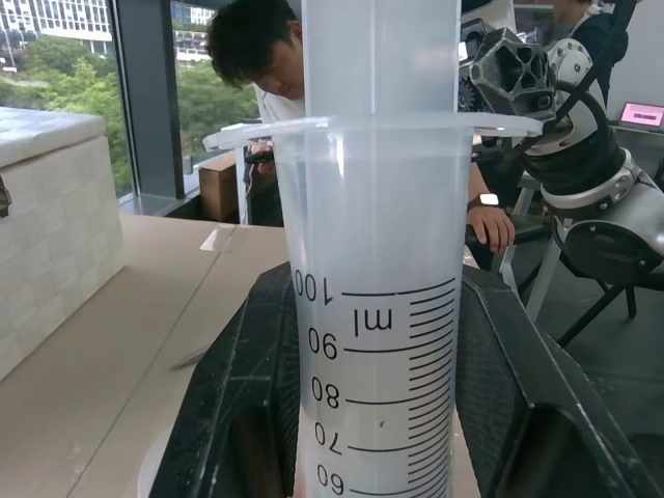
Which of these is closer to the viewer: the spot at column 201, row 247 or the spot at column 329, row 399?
The spot at column 329, row 399
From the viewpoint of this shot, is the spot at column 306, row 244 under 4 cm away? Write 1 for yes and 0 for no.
0
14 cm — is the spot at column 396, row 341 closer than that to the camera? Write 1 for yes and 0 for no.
1
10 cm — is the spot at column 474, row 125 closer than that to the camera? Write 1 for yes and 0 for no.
1
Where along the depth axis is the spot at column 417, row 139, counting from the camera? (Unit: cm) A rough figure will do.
Approximately 6 cm
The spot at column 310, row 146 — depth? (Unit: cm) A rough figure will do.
Approximately 7 cm
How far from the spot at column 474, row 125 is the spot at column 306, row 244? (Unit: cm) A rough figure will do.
Approximately 3 cm
